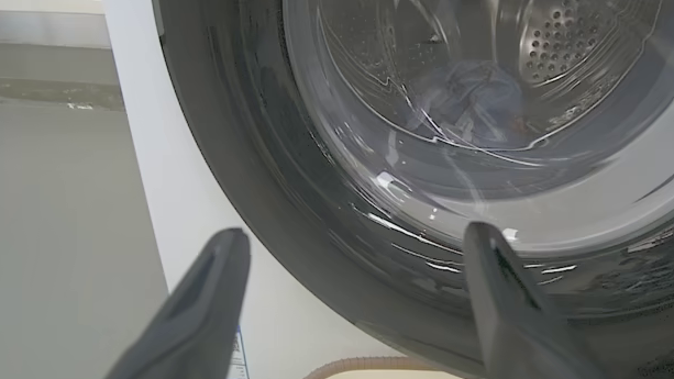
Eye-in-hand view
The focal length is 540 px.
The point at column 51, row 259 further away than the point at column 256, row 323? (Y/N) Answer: Y.
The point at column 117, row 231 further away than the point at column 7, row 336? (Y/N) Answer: Y.
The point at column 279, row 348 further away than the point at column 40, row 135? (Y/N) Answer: N.
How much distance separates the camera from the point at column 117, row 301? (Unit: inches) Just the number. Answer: 29.4
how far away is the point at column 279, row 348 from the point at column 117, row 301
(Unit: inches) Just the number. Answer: 11.8
